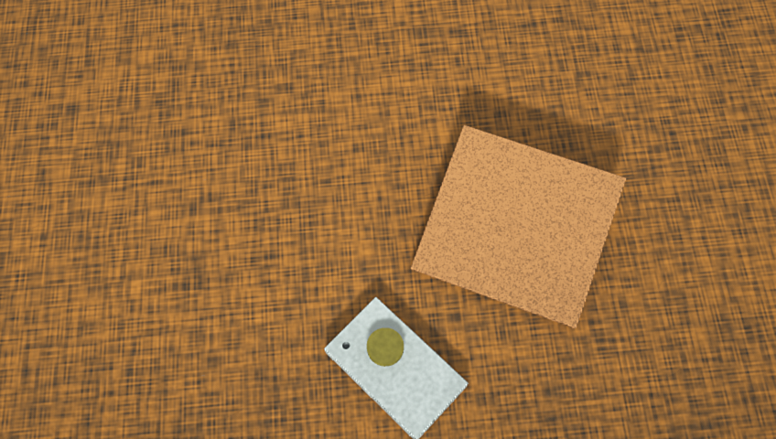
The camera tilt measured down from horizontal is 68 degrees.
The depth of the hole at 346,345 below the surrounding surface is 0.010 metres.
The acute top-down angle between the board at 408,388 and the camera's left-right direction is 44 degrees.
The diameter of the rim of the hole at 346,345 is 0.006 metres.
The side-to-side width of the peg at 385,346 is 0.030 metres.
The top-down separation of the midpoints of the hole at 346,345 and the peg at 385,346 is 0.032 metres.
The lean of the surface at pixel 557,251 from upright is 78 degrees.
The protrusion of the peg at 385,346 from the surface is 0.007 metres.
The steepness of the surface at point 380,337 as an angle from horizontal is 0 degrees.
